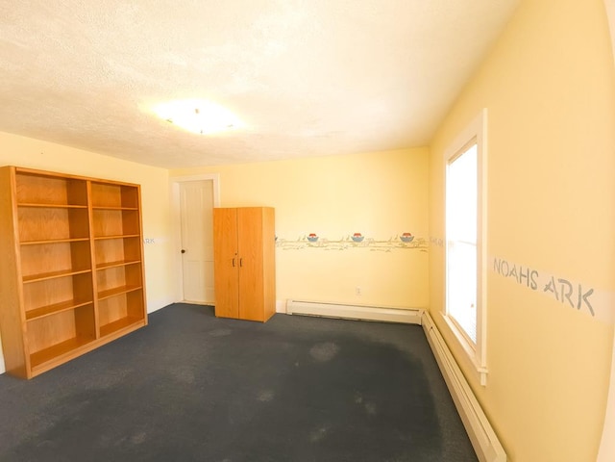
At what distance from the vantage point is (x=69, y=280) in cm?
313

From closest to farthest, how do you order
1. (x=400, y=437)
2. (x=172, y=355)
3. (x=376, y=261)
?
(x=400, y=437)
(x=172, y=355)
(x=376, y=261)

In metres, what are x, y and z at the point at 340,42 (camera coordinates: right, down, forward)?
(0.18, -1.04, 1.40)

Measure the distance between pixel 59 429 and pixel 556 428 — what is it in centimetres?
299

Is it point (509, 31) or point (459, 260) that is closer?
point (509, 31)

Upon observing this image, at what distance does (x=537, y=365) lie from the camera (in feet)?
3.55

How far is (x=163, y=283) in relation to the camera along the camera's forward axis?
452 centimetres

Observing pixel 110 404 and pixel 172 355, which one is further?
pixel 172 355

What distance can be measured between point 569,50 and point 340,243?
314 centimetres

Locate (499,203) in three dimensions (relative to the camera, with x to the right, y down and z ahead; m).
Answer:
(1.07, -0.15, 1.41)

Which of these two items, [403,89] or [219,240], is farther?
[219,240]

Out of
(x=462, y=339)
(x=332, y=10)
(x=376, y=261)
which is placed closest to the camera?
(x=332, y=10)

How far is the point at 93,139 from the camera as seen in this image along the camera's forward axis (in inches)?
113

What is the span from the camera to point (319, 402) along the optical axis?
6.83 feet

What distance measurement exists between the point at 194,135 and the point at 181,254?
8.81 ft

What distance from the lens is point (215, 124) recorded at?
2.51 m

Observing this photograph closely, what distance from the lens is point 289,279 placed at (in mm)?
4141

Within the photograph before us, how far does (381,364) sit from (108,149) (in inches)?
166

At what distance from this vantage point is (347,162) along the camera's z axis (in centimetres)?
381

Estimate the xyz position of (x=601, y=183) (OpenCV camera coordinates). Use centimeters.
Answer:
(89, -14, 76)

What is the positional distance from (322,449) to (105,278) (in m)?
3.61

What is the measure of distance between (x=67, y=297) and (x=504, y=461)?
14.4 feet

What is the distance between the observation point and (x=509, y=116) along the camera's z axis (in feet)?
4.23
